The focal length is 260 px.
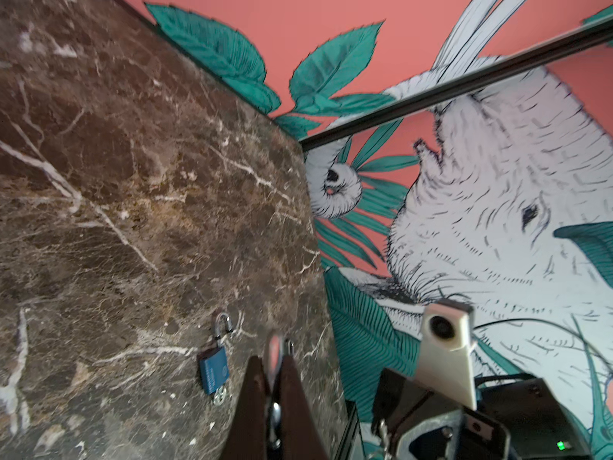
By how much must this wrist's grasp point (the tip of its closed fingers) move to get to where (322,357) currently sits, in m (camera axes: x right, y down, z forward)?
(0.043, 0.227, 0.519)

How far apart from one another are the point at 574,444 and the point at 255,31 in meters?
0.576

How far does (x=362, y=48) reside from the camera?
1.627ft

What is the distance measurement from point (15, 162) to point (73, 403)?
0.168 metres

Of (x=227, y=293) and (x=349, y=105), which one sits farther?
(x=349, y=105)

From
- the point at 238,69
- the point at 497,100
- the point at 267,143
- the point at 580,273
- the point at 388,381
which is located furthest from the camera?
the point at 497,100

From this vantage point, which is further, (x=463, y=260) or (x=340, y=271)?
(x=340, y=271)

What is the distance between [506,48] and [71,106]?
0.797 metres

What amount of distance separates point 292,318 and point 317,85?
466mm

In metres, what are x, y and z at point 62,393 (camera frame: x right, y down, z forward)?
(-0.174, 0.109, 0.168)

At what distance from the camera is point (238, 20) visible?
0.371 metres

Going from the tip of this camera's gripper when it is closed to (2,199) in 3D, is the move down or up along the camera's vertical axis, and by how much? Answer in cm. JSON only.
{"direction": "up", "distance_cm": 6.7}

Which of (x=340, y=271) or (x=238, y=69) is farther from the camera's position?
(x=340, y=271)

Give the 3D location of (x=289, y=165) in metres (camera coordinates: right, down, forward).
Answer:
(-0.048, -0.151, 0.638)

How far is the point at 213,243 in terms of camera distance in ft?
1.110

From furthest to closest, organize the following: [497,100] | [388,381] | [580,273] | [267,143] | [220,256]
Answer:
[497,100] → [580,273] → [267,143] → [220,256] → [388,381]

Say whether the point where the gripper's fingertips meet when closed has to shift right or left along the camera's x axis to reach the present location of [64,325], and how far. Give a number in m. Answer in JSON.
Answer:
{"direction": "left", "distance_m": 0.169}

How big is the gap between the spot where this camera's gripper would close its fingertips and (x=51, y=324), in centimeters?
18.7

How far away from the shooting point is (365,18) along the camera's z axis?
0.433m

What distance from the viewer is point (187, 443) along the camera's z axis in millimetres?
256

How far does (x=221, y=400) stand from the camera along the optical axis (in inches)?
11.79

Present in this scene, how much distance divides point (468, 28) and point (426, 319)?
54.0 cm

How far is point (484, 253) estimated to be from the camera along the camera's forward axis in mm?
666

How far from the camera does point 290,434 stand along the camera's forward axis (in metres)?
0.063

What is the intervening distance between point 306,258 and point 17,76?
21.36 inches

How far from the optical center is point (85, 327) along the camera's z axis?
18.6cm

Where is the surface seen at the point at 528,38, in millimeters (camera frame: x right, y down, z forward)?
(461, -376, 589)
